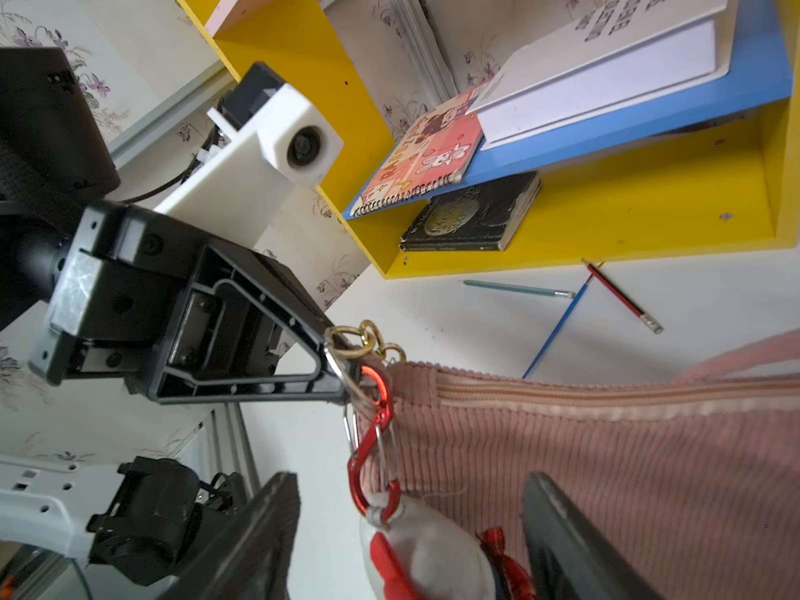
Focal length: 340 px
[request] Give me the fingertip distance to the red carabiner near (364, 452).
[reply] roughly 31 mm
